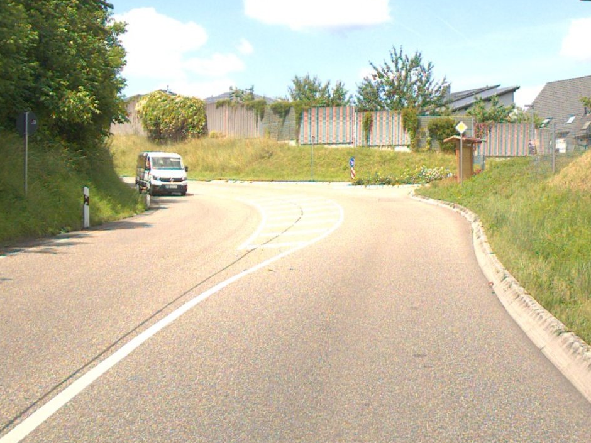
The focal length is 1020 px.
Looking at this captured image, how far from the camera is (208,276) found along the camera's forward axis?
14.5 meters

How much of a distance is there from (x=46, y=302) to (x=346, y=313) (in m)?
3.43

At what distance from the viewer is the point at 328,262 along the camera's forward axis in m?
17.2

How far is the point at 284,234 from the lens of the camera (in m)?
24.2

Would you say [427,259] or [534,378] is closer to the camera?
[534,378]

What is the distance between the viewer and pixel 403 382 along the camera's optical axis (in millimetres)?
7464

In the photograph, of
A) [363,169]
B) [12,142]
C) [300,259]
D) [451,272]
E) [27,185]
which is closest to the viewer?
[451,272]

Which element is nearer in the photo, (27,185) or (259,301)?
(259,301)

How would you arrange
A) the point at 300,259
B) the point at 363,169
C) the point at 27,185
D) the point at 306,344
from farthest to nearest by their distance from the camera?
1. the point at 363,169
2. the point at 27,185
3. the point at 300,259
4. the point at 306,344

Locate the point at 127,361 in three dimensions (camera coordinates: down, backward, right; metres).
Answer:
(1.04, -8.09, -1.30)

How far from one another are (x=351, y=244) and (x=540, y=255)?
6.99 m

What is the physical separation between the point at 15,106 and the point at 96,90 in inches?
338

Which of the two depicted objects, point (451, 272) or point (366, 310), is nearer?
point (366, 310)

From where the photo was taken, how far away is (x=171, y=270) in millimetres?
15392

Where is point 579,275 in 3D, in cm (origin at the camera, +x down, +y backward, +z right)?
(58, -1112, 315)

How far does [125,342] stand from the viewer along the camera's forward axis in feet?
29.8

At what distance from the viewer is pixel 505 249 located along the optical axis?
1690 cm

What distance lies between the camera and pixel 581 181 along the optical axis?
21056 mm

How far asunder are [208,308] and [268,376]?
3.75 m

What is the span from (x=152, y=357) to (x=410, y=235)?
16.1 metres

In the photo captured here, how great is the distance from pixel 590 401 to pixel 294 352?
2.66 m

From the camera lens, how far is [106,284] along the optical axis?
44.4 feet

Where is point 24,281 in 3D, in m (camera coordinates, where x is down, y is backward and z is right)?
(0.75, -13.70, -3.57)
